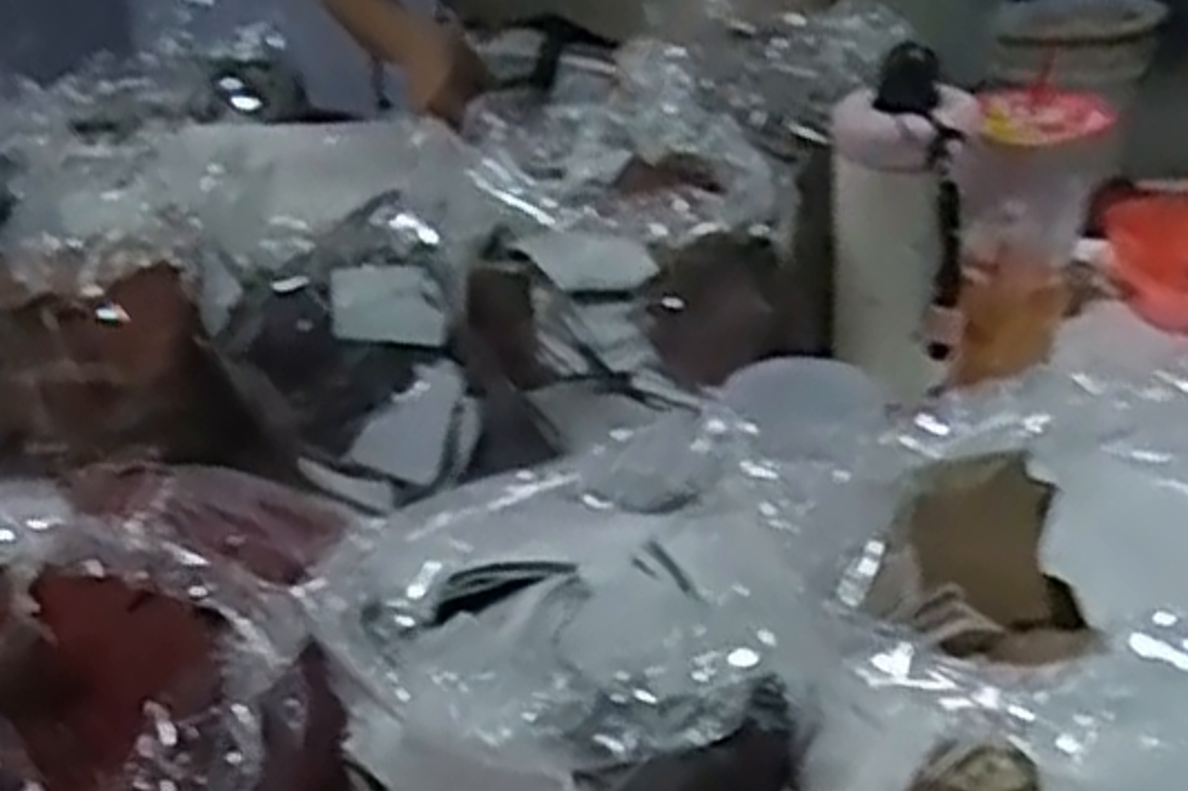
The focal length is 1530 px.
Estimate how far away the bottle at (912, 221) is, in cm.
90.8
